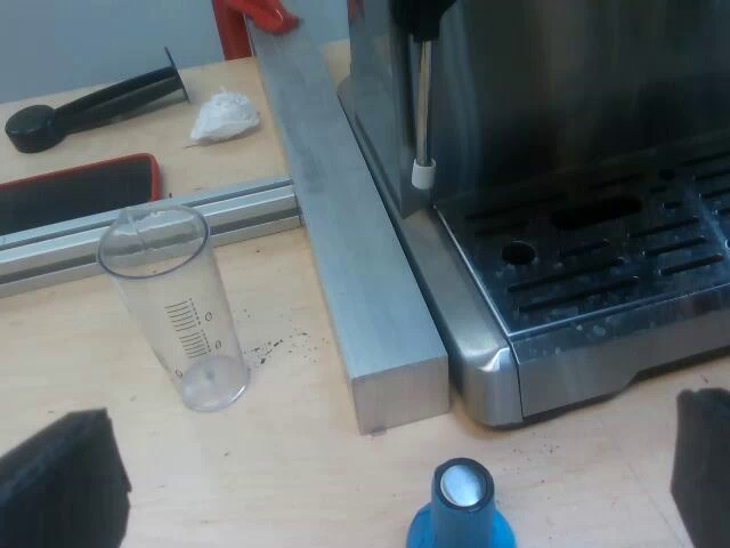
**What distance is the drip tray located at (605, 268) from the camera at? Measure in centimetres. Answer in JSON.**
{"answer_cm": 37.2}

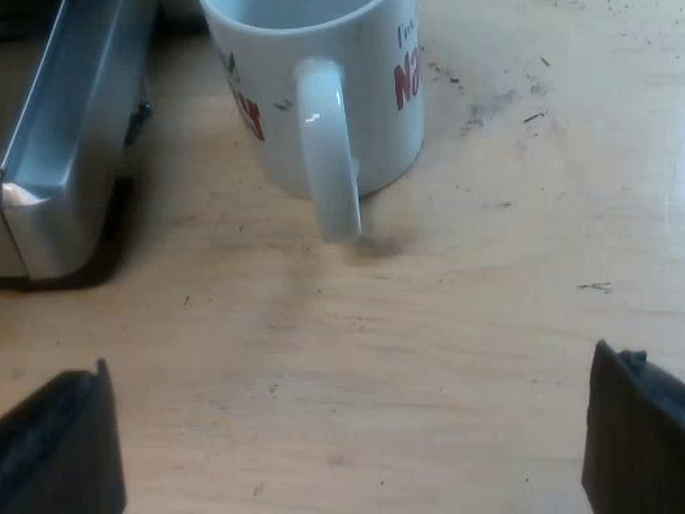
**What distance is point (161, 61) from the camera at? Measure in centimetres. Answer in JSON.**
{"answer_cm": 42.5}

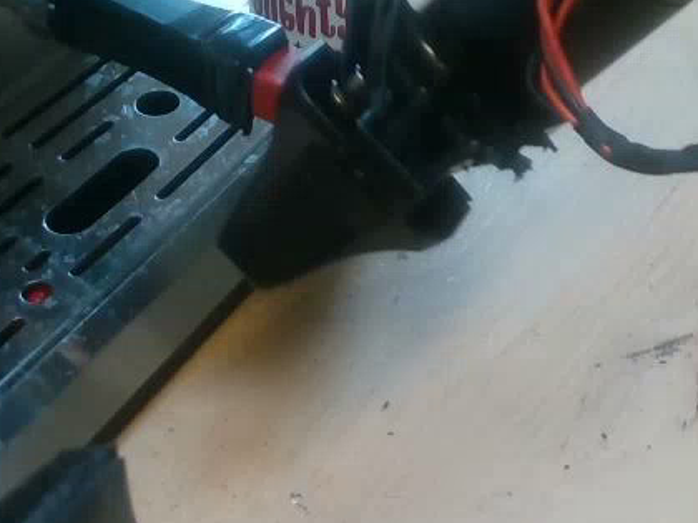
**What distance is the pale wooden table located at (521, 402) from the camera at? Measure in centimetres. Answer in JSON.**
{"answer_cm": 39.4}

